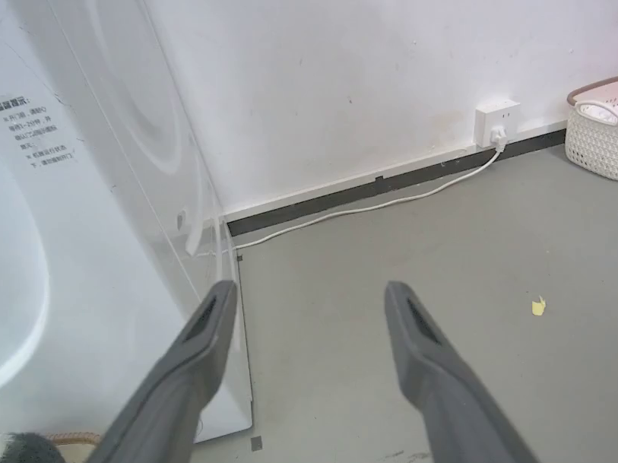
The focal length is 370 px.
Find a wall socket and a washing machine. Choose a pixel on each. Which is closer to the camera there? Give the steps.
Wall socket: at (499, 115), depth ~ 85.3 cm
Washing machine: at (25, 249), depth ~ 31.6 cm
Compare the depths: 31.6 < 85.3
Closer to the camera: washing machine
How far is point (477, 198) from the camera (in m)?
0.867
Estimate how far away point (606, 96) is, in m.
0.840
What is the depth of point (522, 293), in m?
0.645
